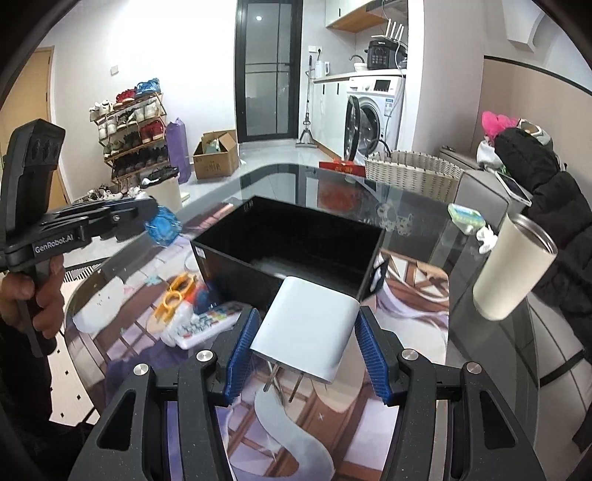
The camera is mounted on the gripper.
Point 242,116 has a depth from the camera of 225 cm.
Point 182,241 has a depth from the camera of 33 cm.
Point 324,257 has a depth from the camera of 30 cm.
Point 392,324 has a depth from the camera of 23 cm.
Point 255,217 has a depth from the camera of 30 cm.
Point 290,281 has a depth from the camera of 11 cm.
